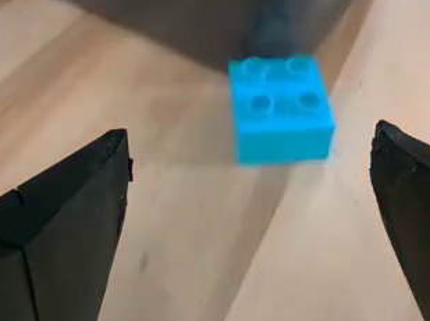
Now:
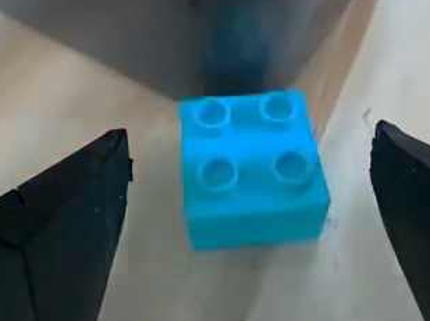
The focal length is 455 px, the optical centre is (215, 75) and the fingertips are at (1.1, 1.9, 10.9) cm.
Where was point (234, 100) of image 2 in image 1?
[268, 61]
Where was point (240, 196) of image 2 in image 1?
[275, 118]
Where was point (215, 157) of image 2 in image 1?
[257, 95]
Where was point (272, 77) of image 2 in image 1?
[293, 51]
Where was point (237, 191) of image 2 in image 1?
[273, 115]
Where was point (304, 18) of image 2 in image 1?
[316, 10]
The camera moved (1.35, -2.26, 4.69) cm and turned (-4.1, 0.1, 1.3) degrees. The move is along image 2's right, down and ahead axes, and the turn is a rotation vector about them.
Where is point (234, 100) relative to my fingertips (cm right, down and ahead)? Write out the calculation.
Same point in image 1: (268, 61)
Lens distortion: small
With the camera's turn undone = (268, 61) rotated by (4.1, -0.1, -1.3) degrees = (267, 27)
Parallax in y = 27 − 100 = -73 px
Pixels from centre = 27 − 75 = -48 px
Depth = (focal length × move down − pixels from centre × move ahead) / parallax = (455 × (-2.26) − (-48) × 4.69) / (-73) = (-1028.3 − (-225.12)) / (-73) = -803.18 / (-73) = 11.0 cm
Right of the camera = (x − centre x) × depth / focal length = (234 − 215) × 11.0 / 455 = 0.5 cm
Down from the camera = (y − centre y) × depth / focal length = (100 − 75) × 11.0 / 455 = 0.6 cm
Offset = (right, down, depth) − fingertips = (0.5, 0.6, 11.0) − (1.1, 1.9, 10.9) = (-0.6, -1.3, 0.1) cm
If I closed now, would that point be between the fingertips? maybe
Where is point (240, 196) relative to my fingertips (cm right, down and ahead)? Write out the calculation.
Same point in image 1: (275, 118)
Lens distortion: small
With the camera's turn undone = (275, 118) rotated by (4.1, -0.1, -1.3) degrees = (275, 84)
Parallax in y = 84 − 196 = -112 px
Pixels from centre = 84 − 75 = 9 px
Depth = (focal length × move down − pixels from centre × move ahead) / parallax = (455 × (-2.26) − 9 × 4.69) / (-112) = (-1028.3 − 42.21) / (-112) = -1070.51 / (-112) = 9.6 cm
Right of the camera = (x − centre x) × depth / focal length = (240 − 215) × 9.6 / 455 = 0.5 cm
Down from the camera = (y − centre y) × depth / focal length = (196 − 75) × 9.6 / 455 = 2.6 cm
Offset = (right, down, depth) − fingertips = (0.5, 2.6, 9.6) − (1.1, 1.9, 10.9) = (-0.6, 0.7, -1.3) cm
If I closed now, would that point be between the fingertips? yes
